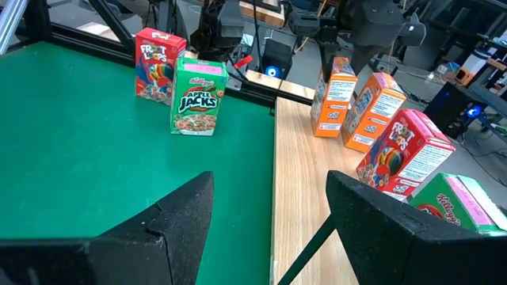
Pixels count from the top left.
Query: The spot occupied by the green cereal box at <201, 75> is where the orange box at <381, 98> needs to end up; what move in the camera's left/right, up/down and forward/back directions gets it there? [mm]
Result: 275 to the left, then 28 up, then 27 back
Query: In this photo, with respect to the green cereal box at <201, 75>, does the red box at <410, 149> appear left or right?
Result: right
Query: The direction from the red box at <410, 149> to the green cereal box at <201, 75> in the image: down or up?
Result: up
